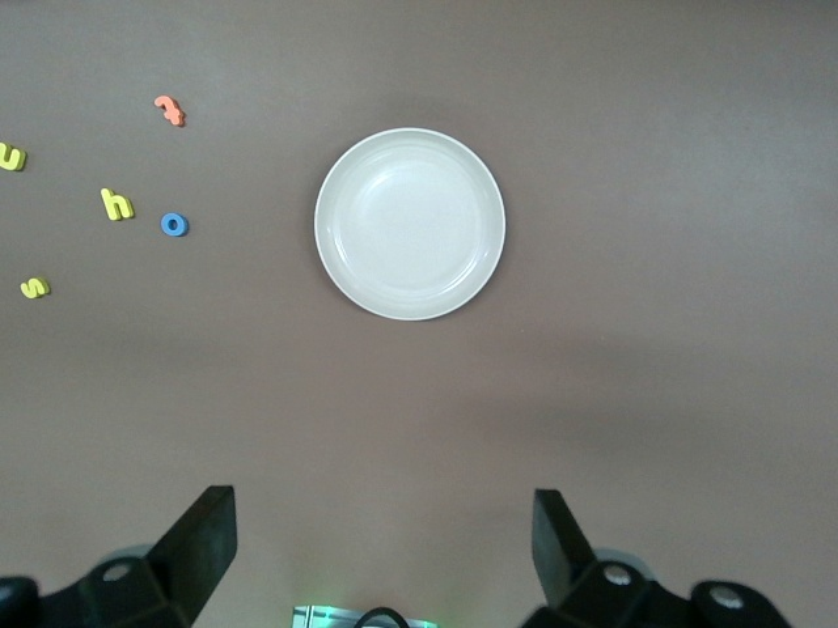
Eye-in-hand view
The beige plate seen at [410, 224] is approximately 0.20 metres in width.
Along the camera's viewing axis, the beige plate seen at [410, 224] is 0.55 metres out.
